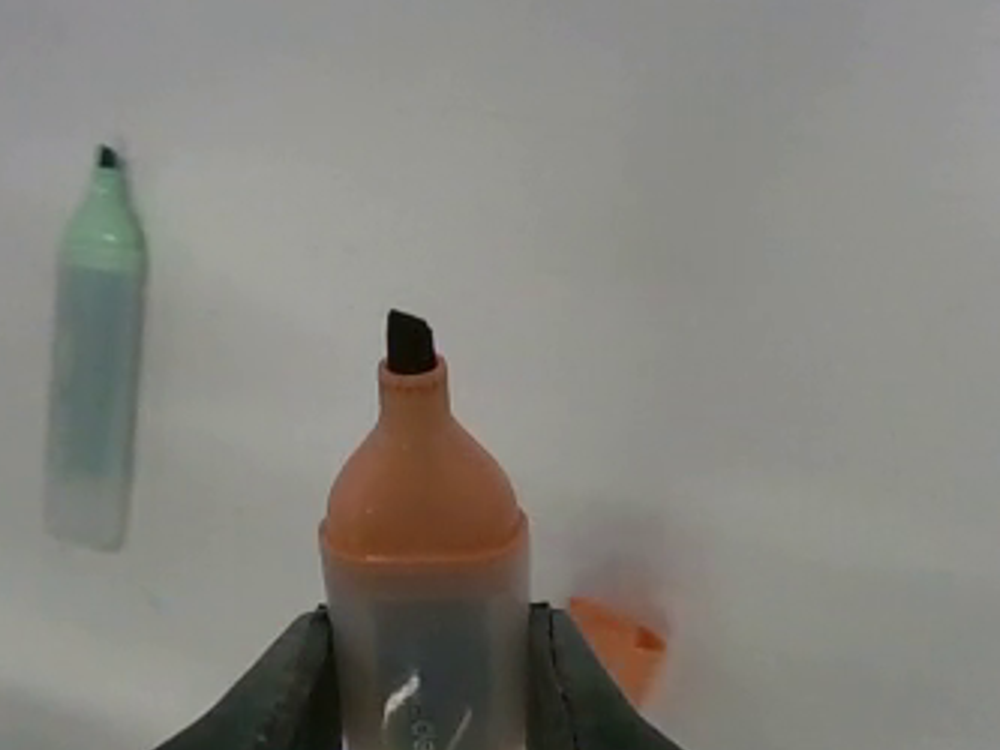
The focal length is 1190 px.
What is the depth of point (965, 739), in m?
0.229
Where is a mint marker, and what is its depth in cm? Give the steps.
Position in the image: (103, 250)
Edges: (84, 546), (109, 148)
Size in pixels = sqrt((109 - 84)^2 + (546 - 148)^2) = 399 px
Real size: about 10.7 cm
Distance from the camera = focal length * real size / size in pixels = 1190 * 10.7 / 399 = 31.9 cm
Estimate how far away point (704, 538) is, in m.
0.249
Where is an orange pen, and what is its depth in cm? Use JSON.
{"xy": [424, 535], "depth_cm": 12.9}
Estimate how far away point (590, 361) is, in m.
0.256
